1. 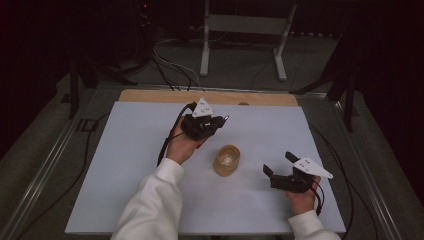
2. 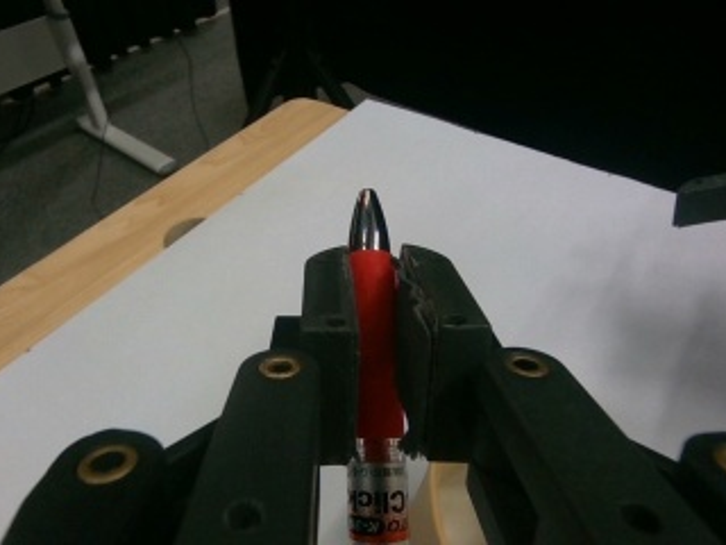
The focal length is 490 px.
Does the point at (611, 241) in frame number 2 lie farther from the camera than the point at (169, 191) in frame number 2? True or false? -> False
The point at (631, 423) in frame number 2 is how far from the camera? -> Looks like 28.1 centimeters.
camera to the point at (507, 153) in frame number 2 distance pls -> Around 46.4 centimeters.
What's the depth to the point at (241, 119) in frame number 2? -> Around 176.9 centimeters.
